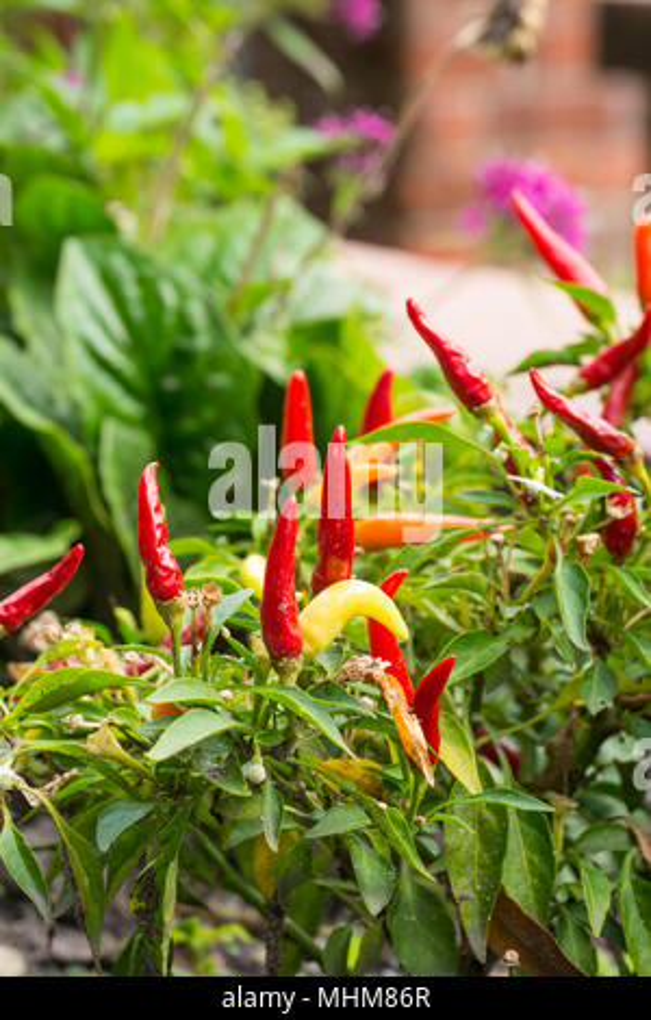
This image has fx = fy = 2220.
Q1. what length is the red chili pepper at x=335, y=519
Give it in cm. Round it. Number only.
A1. 5

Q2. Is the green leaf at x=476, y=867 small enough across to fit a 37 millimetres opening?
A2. yes

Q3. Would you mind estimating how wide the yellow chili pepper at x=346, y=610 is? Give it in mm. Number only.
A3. 12

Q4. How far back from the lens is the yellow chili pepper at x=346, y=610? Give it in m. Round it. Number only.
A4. 0.64

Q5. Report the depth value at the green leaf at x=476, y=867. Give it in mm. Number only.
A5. 683

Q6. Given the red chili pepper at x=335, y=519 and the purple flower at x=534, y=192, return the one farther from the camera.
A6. purple flower

